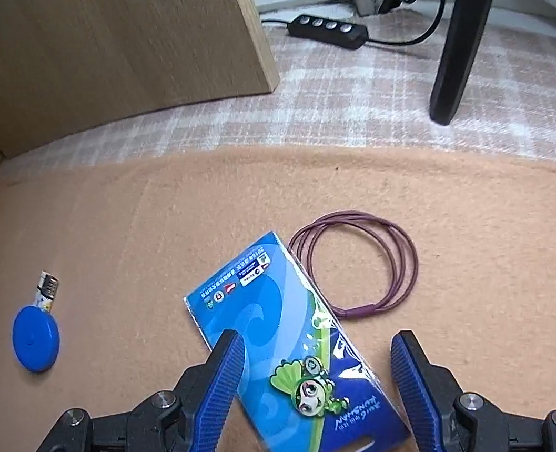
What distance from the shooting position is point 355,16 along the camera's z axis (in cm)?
22.5

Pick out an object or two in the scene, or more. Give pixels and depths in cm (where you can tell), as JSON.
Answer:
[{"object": "tan blanket", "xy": [525, 283], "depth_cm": 10.7}, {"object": "blue packaged card", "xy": [283, 352], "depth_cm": 12.7}, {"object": "blue round disc", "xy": [36, 339]}, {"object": "lighter", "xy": [47, 291], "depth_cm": 20.8}, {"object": "wooden panel", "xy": [104, 20], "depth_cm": 18.4}]

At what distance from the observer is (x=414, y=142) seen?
156mm

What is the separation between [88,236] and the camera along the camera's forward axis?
0.728 ft

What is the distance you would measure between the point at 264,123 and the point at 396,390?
0.168 m

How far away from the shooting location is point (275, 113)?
201 mm

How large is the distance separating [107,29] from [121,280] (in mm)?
188

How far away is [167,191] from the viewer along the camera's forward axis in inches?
8.04

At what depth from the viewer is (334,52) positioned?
0.698 ft

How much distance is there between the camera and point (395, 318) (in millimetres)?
123

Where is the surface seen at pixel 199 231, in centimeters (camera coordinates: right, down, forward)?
(-4.4, 0.3, 18.0)

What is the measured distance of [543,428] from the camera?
0.050 metres

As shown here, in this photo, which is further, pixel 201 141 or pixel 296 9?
pixel 296 9

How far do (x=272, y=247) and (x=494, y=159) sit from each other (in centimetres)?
11.9

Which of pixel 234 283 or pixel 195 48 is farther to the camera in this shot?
pixel 195 48

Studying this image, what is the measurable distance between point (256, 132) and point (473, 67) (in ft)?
0.490

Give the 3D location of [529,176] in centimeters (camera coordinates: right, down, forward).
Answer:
(12.2, -2.8, 12.4)

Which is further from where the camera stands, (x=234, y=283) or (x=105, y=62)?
(x=105, y=62)
